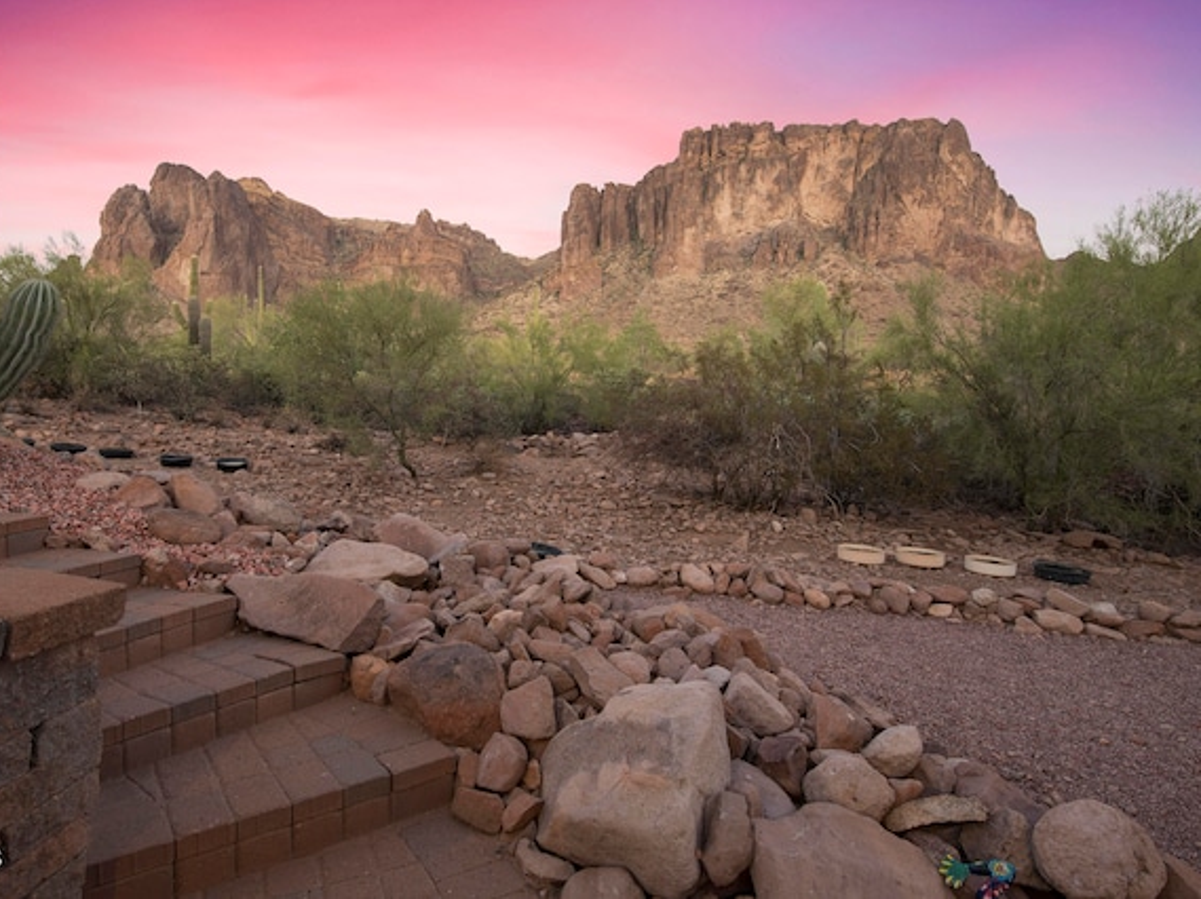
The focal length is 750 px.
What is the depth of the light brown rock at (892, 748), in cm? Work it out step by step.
Edge pixels: (861, 751), (924, 751)
True span ≈ 25.0 cm
Span in pixels = 924 - 861 = 63 px
Depth = focal length · true span / span in pixels = 750 · 25.0 / 63 = 297.6 cm
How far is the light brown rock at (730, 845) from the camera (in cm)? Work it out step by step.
Edge pixels: (738, 792), (718, 888)
True span ≈ 33.2 cm
Span in pixels = √((738 - 718)² + (888 - 792)²) = 98 px
Depth = focal length · true span / span in pixels = 750 · 33.2 / 98 = 254.1 cm
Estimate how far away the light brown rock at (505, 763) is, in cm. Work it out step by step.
Edge pixels: (502, 732), (502, 794)
True span ≈ 24.1 cm
Span in pixels = 794 - 732 = 62 px
Depth = focal length · true span / span in pixels = 750 · 24.1 / 62 = 291.5 cm
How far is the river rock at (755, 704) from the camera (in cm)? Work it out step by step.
Edge pixels: (730, 676), (793, 728)
True span ≈ 35.7 cm
Span in pixels = √((793 - 730)² + (728 - 676)²) = 82 px
Depth = focal length · true span / span in pixels = 750 · 35.7 / 82 = 326.5 cm
